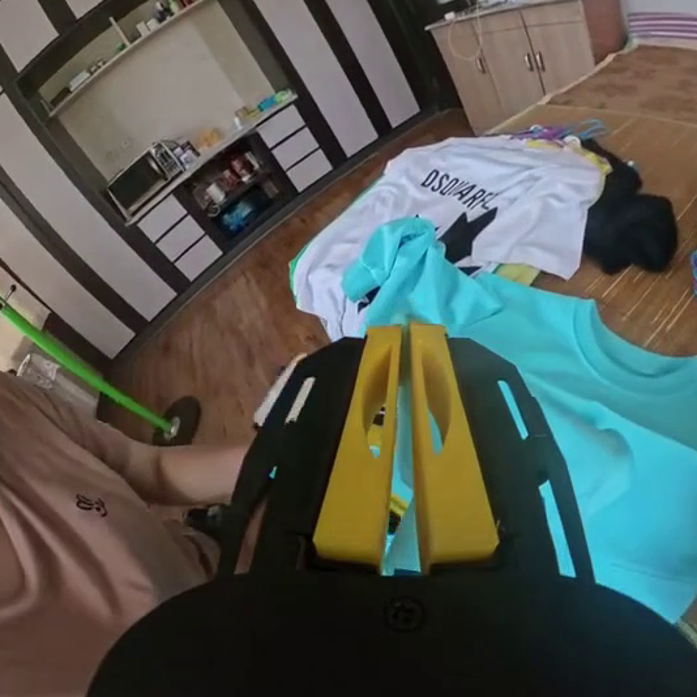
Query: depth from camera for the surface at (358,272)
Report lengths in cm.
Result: 77.3 cm.
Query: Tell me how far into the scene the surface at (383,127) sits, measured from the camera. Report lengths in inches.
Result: 131.3 in.
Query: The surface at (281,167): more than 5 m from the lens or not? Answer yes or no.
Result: No.
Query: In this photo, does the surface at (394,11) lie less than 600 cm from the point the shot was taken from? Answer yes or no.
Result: Yes.
